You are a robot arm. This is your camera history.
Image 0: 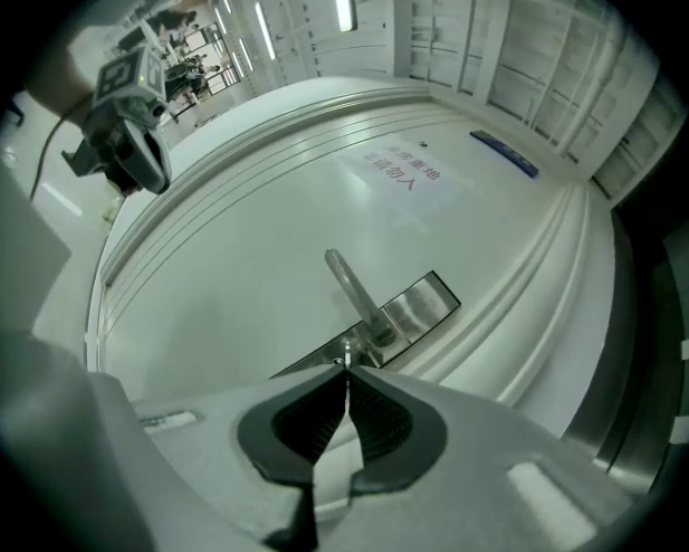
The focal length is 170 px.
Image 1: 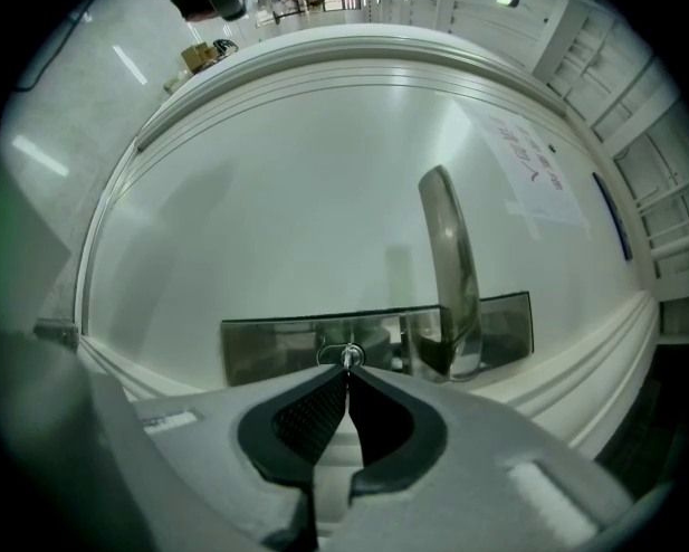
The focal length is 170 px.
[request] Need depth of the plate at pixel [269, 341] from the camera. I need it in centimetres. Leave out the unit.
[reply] 14.1
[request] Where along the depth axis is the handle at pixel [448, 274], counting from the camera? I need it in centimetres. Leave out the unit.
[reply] 8.7
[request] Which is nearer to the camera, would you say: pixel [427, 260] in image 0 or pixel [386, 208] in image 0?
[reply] pixel [427, 260] in image 0
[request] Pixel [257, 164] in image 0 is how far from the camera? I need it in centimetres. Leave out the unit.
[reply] 45.9
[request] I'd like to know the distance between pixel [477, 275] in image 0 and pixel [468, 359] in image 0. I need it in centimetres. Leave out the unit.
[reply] 14.3
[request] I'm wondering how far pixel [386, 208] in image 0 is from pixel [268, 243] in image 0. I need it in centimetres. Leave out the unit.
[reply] 24.2
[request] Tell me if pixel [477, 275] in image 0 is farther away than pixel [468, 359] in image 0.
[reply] yes
